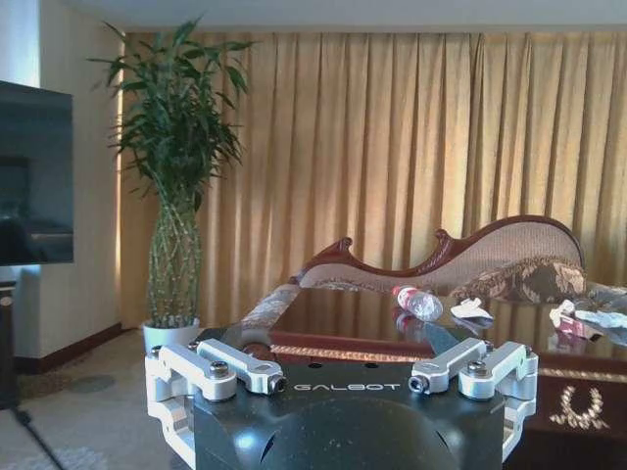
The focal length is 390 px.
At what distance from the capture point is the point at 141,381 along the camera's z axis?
7.041 ft

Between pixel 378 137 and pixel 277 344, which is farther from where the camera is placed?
pixel 378 137

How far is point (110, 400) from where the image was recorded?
2.060m

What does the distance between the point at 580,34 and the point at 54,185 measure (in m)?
3.524

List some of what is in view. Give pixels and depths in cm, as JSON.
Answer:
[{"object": "bottle", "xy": [420, 303], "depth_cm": 89.6}]

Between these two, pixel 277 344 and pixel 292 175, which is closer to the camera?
pixel 277 344

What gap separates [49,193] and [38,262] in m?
0.383

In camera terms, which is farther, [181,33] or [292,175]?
[292,175]

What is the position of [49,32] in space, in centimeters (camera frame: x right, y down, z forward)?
(-158.5, -123.4, 228.7)

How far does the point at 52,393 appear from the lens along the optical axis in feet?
6.953

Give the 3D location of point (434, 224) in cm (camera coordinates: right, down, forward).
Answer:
(87.0, -10.8, 281.1)

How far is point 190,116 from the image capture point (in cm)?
218.2

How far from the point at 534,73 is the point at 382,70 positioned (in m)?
1.072

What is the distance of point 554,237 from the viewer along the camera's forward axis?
7.187 ft

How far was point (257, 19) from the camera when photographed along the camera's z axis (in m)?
2.583

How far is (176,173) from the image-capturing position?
2.233 m

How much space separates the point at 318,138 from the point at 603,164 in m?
2.034

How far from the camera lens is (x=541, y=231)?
2208 mm
